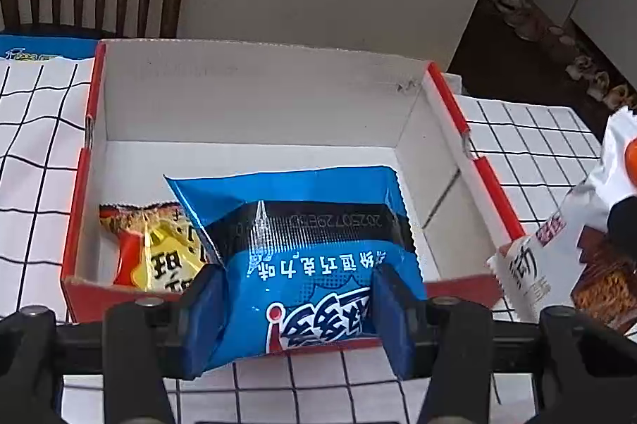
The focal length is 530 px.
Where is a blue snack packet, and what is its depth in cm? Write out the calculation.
Location: (297, 241)
Endpoints: (283, 171), (319, 343)
Size in pixels = √((319 - 283)² + (343 - 171)²) = 176 px
True size ≈ 5.3 cm
Depth = focal length × true size / size in pixels = 530 × 5.3 / 176 = 16.0 cm
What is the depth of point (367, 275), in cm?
15.0
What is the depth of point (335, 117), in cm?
46.9
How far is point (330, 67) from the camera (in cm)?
43.1
